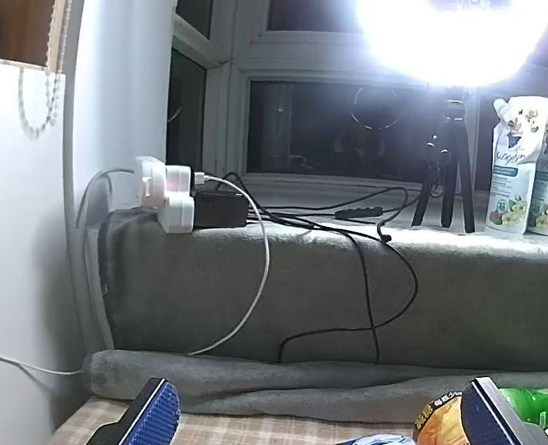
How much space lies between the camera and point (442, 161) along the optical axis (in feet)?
1.539

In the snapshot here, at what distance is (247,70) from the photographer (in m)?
1.141

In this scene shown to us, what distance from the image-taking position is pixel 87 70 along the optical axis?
480 mm

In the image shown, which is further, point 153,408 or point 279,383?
point 279,383

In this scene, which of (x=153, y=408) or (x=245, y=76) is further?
(x=245, y=76)

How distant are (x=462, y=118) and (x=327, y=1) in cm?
80.7

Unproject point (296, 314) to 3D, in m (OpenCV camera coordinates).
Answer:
(0.025, 0.101, 0.443)

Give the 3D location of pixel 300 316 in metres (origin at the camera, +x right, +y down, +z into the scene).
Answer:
(0.029, 0.103, 0.443)

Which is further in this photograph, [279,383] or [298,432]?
[279,383]

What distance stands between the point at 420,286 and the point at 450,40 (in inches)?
12.63

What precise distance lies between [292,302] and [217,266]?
0.303ft

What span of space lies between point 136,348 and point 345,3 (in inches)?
42.38

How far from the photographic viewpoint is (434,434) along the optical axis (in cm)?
29.7

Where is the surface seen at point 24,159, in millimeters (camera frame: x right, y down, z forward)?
(-277, -77, 390)

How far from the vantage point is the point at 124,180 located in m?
0.606

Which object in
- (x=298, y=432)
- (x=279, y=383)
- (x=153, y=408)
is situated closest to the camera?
(x=153, y=408)

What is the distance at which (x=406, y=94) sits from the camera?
1.124m

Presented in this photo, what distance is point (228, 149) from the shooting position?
1173mm

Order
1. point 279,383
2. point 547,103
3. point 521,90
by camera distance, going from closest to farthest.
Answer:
point 279,383 < point 547,103 < point 521,90

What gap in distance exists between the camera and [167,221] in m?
0.438

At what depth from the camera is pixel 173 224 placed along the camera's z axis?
0.437m

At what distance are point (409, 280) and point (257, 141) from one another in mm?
888

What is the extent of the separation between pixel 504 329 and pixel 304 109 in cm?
92.2
